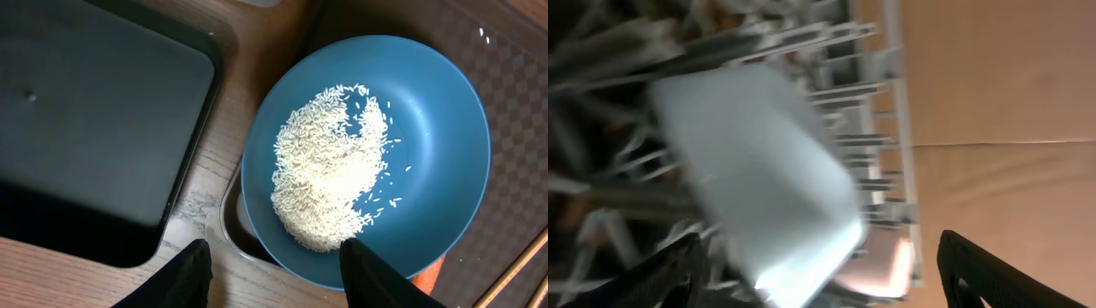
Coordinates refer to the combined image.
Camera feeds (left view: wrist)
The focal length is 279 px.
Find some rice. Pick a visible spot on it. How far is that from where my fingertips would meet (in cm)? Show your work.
Where the fingertips would meet: pixel (273, 252), depth ≈ 9.5 cm
Rice: pixel (329, 181), depth ≈ 25.1 cm
Ahead = object depth - fingertip depth = 25.1 - 9.5 = 15.6 cm
Right of the fingertips ≈ 5.0 cm
Down from the fingertips ≈ -1.0 cm
Total distance = √(ahead² + right² + down²) = √(15.6² + 5.0² + (-1.0)²) = 16.4 cm
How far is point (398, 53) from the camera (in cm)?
20.9
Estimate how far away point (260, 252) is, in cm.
26.3
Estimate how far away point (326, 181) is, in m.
0.250
